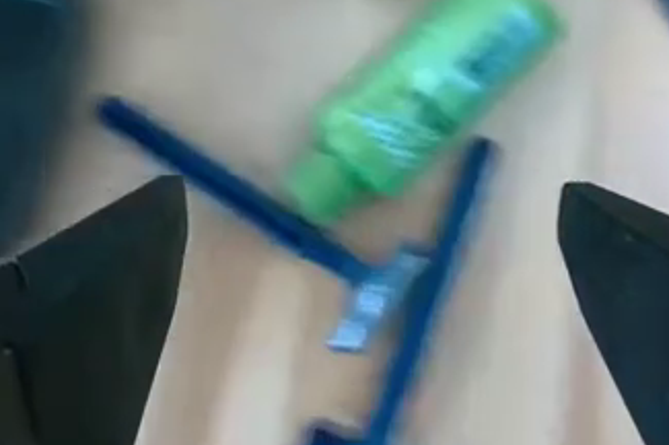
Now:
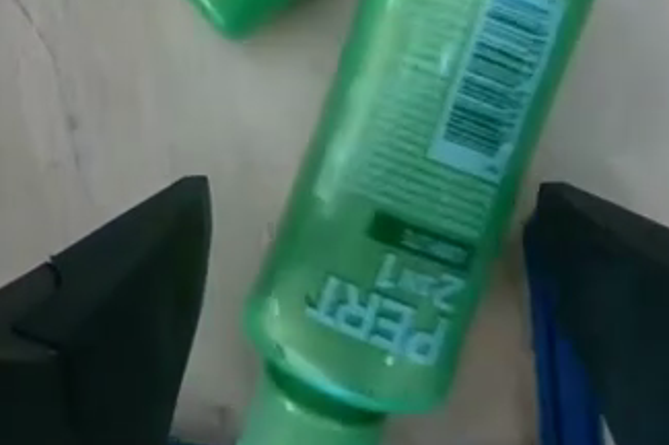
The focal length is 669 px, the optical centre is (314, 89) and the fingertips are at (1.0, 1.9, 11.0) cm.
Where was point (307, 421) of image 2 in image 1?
[332, 172]
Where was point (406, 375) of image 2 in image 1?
[392, 170]
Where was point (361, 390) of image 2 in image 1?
[365, 167]
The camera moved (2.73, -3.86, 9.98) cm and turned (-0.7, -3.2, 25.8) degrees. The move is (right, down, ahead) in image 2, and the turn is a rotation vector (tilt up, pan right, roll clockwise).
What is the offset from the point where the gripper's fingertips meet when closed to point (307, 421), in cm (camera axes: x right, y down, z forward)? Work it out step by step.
Same point in image 1: (332, 172)
Lens distortion: small
Without the rotation = (332, 172) rotated by (0.7, 3.2, -25.8) degrees = (401, 140)
Parallax in y = 140 - 421 = -281 px
Pixels from centre = 140 - 89 = 51 px
Depth = (focal length * move down - pixels from centre * move ahead) / parallax = (669 * (-3.86) - 51 * 9.98) / (-281) = (-2582.34 - 508.98) / (-281) = -3091.32 / (-281) = 11.0 cm
Right of the camera = (x - centre x) * depth / focal length = (307 - 314) * 11.0 / 669 = -0.1 cm
Down from the camera = (y - centre y) * depth / focal length = (421 - 89) * 11.0 / 669 = 5.5 cm
Offset = (right, down, depth) - fingertips = (-0.1, 5.5, 11.0) - (1.0, 1.9, 11.0) = (-1.1, 3.6, 0.0) cm
Between the fingers? no
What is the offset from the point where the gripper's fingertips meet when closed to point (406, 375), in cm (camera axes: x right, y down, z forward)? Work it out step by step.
Same point in image 1: (392, 170)
Lens distortion: small
Without the rotation = (392, 170) rotated by (0.7, 3.2, -25.8) degrees = (455, 112)
Parallax in y = 112 - 375 = -263 px
Pixels from centre = 112 - 89 = 23 px
Depth = (focal length * move down - pixels from centre * move ahead) / parallax = (669 * (-3.86) - 23 * 9.98) / (-263) = (-2582.34 - 229.54) / (-263) = -2811.88 / (-263) = 10.7 cm
Right of the camera = (x - centre x) * depth / focal length = (406 - 314) * 10.7 / 669 = 1.5 cm
Down from the camera = (y - centre y) * depth / focal length = (375 - 89) * 10.7 / 669 = 4.6 cm
Offset = (right, down, depth) - fingertips = (1.5, 4.6, 10.7) - (1.0, 1.9, 11.0) = (0.5, 2.7, -0.3) cm
Between the fingers? no
